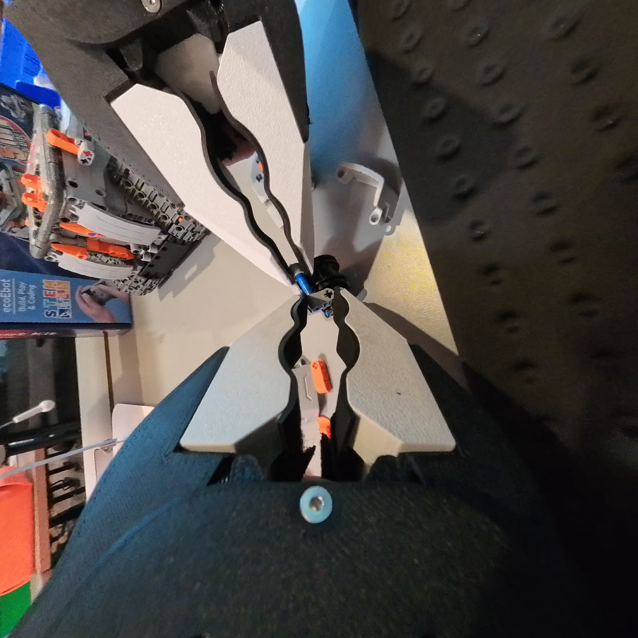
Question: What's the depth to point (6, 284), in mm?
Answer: 290 mm.

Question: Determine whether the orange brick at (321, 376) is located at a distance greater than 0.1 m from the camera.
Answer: Yes.

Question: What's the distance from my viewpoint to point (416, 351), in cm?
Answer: 9.1 cm.

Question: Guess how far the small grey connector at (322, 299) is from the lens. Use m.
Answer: 0.145 m.

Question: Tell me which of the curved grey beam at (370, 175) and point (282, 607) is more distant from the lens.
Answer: The curved grey beam at (370, 175).

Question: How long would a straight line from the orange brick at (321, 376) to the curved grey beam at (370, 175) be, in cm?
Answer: 12.8 cm.

